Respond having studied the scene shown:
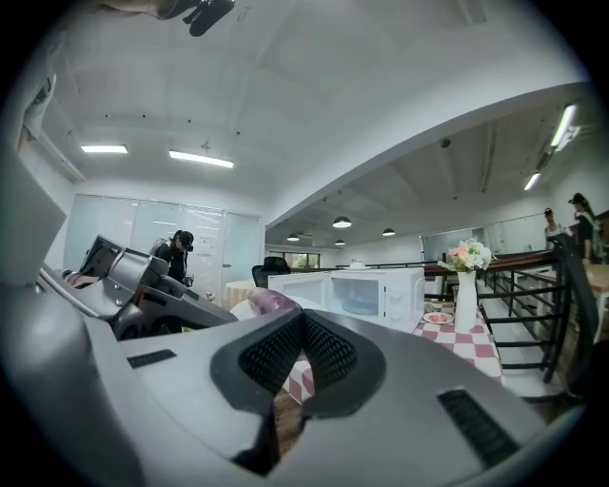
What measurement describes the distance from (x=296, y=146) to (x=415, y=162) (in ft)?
8.743

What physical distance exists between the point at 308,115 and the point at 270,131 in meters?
0.855

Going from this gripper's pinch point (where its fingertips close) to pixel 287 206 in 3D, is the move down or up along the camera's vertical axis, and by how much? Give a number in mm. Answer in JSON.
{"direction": "up", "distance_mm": 791}

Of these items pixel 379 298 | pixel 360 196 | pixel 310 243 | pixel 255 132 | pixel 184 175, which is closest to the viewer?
pixel 379 298

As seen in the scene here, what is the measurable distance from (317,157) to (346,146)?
0.663 m

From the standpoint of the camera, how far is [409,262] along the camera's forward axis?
4.386 m

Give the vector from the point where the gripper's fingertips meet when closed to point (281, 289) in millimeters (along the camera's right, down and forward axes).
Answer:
(-88, 130, 422)

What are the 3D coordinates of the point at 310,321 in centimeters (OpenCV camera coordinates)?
(0.3, 5.4, 9.1)

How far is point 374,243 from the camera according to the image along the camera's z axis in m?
5.397

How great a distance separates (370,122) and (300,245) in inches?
199.02

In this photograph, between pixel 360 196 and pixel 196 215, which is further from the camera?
pixel 360 196

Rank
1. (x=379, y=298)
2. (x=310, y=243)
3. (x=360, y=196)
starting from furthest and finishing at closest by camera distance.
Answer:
1. (x=310, y=243)
2. (x=360, y=196)
3. (x=379, y=298)

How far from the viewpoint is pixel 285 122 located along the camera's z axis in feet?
7.478

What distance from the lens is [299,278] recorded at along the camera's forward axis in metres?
0.618

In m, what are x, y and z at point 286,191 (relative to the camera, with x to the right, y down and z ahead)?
(-0.433, -1.127, 3.132)

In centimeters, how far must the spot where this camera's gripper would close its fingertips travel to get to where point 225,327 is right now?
5.5

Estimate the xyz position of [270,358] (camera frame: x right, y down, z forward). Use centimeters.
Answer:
(-2.0, 6.6, 6.8)

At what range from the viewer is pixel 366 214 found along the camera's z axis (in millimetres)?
5138

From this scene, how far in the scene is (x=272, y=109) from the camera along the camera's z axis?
79.44 inches

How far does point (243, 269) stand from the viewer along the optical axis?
3.508m

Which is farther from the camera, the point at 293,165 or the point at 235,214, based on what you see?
the point at 235,214

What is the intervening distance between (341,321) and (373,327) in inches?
0.79

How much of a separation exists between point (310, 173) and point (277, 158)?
135.4cm

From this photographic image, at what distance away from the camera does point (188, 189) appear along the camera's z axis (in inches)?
116.38

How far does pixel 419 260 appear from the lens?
4.159m

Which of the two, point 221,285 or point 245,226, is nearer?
point 221,285

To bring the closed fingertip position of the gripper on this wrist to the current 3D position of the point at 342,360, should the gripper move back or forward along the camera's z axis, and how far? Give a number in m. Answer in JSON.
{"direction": "back", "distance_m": 0.044}
